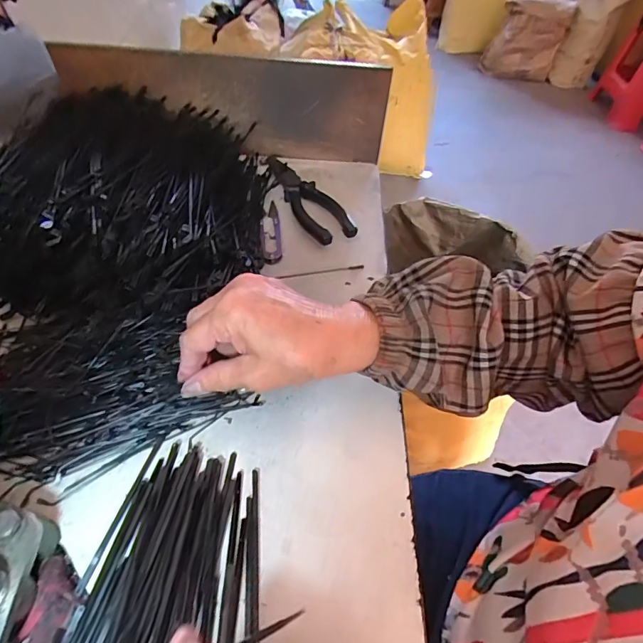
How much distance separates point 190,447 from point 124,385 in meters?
0.070

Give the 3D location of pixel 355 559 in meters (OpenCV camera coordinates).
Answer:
(0.021, 0.146, 0.270)

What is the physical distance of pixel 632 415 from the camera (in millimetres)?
246

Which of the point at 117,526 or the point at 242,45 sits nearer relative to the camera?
the point at 117,526

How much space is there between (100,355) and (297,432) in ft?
0.535

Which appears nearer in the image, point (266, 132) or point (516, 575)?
point (516, 575)

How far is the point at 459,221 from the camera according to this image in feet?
2.535

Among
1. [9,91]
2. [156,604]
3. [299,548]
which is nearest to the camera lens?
[156,604]

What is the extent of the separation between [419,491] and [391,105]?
5.562 ft

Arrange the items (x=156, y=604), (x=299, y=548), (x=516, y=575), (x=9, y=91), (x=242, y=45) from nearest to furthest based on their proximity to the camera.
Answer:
(x=156, y=604) < (x=299, y=548) < (x=516, y=575) < (x=9, y=91) < (x=242, y=45)

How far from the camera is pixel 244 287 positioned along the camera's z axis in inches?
11.27

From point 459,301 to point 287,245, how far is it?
0.673ft

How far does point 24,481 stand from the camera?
0.290 metres

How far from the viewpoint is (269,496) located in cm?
29.0

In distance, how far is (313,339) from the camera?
0.277m

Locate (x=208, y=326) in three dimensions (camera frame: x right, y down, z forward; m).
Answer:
(-0.074, 0.003, 0.285)

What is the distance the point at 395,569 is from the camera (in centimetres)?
26.8

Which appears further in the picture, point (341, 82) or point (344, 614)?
point (341, 82)

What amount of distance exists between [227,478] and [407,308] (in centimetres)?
16.6

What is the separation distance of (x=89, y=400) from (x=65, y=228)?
5.70 inches

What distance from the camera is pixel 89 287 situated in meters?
0.361

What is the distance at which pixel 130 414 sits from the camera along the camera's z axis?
1.038 feet

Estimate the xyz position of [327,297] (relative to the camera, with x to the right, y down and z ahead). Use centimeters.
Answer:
(0.6, -2.2, 40.7)
